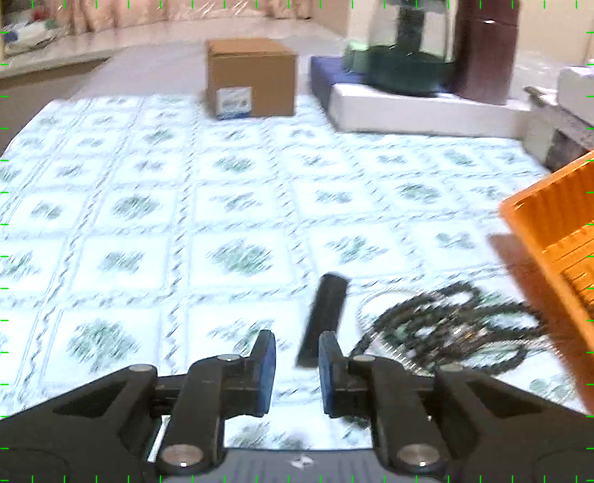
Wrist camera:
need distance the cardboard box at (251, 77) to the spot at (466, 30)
347 mm
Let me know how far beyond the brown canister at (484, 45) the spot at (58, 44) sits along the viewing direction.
902 mm
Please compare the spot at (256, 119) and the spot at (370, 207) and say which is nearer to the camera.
The spot at (370, 207)
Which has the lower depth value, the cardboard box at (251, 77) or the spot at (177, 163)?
The spot at (177, 163)
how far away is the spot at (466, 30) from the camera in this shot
533 mm
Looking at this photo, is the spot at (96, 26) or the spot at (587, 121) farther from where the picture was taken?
The spot at (96, 26)
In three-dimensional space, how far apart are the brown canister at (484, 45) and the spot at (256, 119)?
379 mm
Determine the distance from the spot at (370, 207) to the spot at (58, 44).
1770 mm
